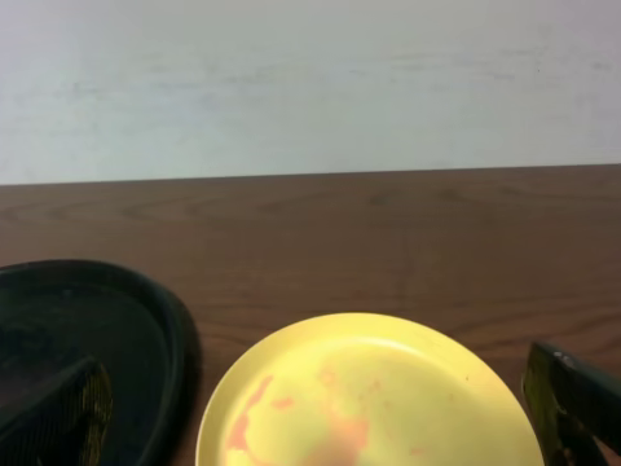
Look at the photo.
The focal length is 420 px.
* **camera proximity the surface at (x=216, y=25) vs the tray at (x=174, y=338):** the tray at (x=174, y=338)
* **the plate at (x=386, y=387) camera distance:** 27.8 centimetres
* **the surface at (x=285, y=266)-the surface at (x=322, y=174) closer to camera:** the surface at (x=285, y=266)
